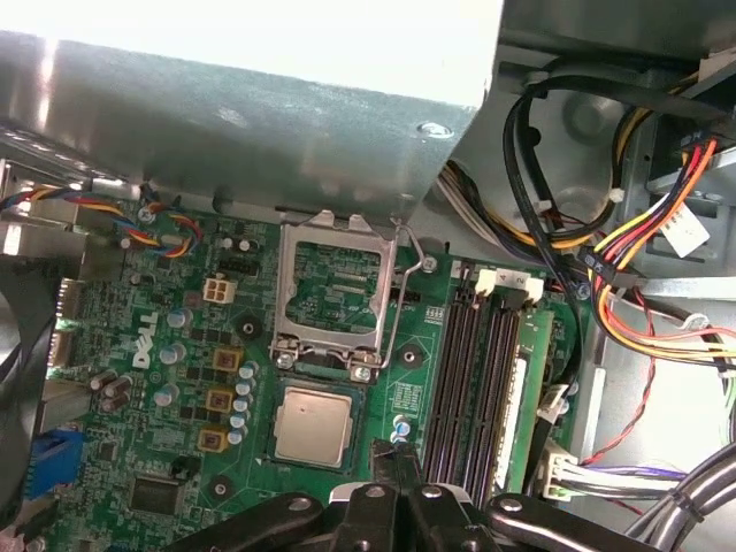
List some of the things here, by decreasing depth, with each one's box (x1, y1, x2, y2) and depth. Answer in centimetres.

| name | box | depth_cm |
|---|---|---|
| green computer motherboard | [46, 214, 572, 552] | 21.1 |
| silver capacitor | [153, 383, 179, 407] | 21.0 |
| silver capacitor | [167, 308, 193, 329] | 20.9 |
| black RAM slot | [462, 292, 526, 505] | 20.8 |
| metal CPU socket bracket | [270, 210, 402, 382] | 20.8 |
| black RAM slot | [424, 264, 475, 482] | 20.6 |
| silver capacitor | [102, 376, 132, 398] | 20.5 |
| silver capacitor | [159, 342, 186, 366] | 20.4 |
| silver capacitor | [90, 369, 117, 392] | 19.9 |
| silver capacitor | [100, 393, 130, 413] | 19.8 |
| white power connector | [538, 439, 578, 501] | 18.9 |
| multicolored wire bundle | [589, 140, 736, 368] | 17.5 |
| black cooling fan | [0, 255, 61, 529] | 14.9 |

